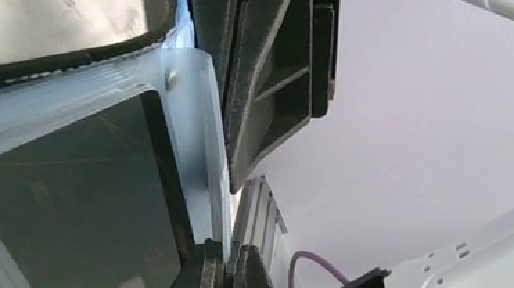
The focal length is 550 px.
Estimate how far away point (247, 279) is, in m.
0.110
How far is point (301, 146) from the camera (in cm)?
69.7
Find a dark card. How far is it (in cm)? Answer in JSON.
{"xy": [85, 202], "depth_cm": 15.9}
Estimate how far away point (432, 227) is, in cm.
73.1
